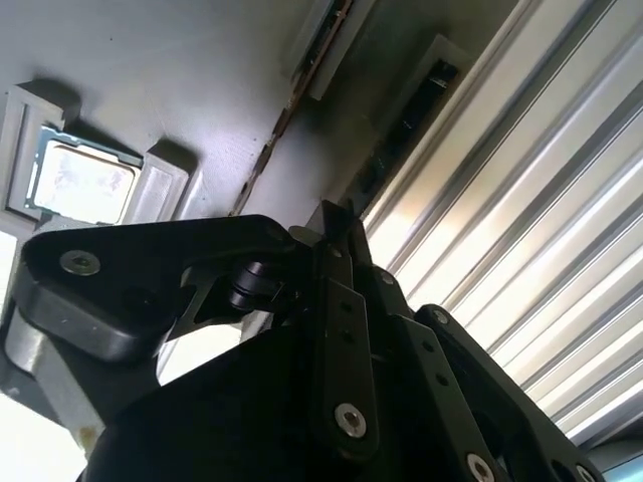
Depth of the spot at <49, 261> from the viewer?
=> 7.0 cm
Kindly provide the distance between the spot at <292, 383> and the spot at <49, 261>.
=> 4.9 cm
Estimate how far from the lens the spot at <441, 225> is.
=> 18.2 cm
